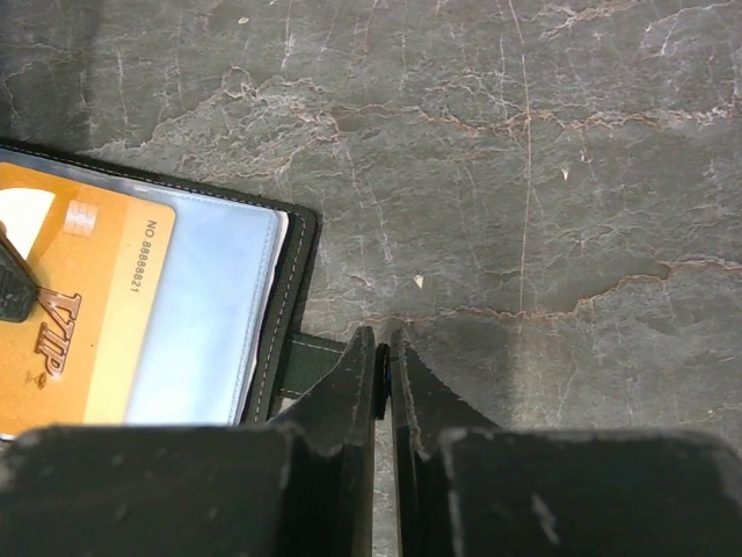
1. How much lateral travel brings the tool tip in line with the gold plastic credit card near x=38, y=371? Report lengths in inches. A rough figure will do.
5 inches left.
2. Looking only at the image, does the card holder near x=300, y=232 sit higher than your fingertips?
Yes.
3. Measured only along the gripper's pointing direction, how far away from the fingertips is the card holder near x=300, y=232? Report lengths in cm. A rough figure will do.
That'd be 3 centimeters.
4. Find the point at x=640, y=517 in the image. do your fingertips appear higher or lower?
The fingertips are higher in the image.
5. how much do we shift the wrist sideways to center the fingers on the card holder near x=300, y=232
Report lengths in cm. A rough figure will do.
Around 3 centimeters left.
